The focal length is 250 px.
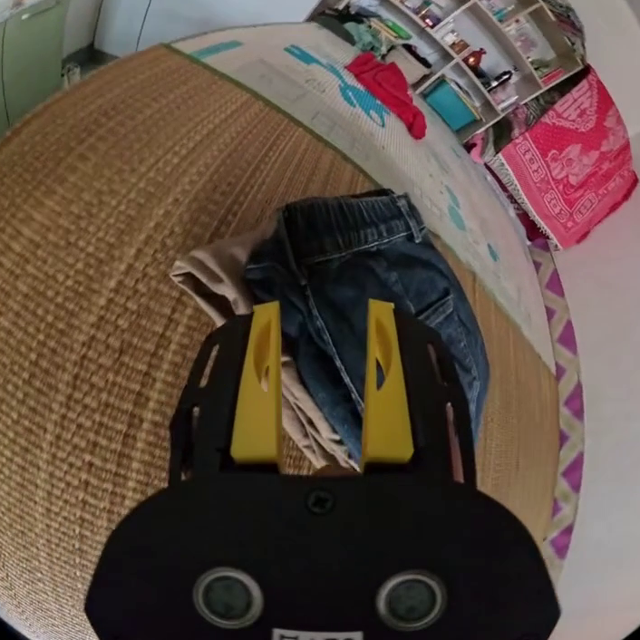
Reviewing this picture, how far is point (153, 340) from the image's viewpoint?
0.30 metres

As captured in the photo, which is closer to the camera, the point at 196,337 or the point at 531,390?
the point at 196,337

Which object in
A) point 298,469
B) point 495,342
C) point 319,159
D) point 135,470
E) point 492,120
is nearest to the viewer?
point 135,470

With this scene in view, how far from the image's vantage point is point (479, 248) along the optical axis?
1.07 m

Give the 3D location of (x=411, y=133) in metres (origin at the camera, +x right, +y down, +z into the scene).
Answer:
(0.455, -0.934, 1.030)

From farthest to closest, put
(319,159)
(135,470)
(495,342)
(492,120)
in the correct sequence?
(492,120)
(495,342)
(319,159)
(135,470)

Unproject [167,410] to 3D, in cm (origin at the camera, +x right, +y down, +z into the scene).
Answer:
(-19.8, 11.8, 29.0)

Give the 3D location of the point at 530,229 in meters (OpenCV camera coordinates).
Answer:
(2.050, -0.849, 1.873)

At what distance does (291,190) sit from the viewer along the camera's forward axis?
496 mm

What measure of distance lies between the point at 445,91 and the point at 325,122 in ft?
6.26

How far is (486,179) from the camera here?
173.0cm

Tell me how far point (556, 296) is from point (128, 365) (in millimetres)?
2870

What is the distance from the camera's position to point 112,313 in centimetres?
27.7

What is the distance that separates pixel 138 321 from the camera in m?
0.29

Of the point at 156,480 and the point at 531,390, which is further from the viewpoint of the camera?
the point at 531,390

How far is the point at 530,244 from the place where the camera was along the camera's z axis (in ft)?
6.61

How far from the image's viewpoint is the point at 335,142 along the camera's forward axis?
0.64 meters

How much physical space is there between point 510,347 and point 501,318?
14.8cm

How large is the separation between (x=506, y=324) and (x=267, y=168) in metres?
1.20

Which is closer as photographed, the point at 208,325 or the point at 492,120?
the point at 208,325

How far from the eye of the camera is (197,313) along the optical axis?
343 mm

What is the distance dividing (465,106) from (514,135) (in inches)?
20.90

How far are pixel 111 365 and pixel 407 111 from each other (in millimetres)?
1584
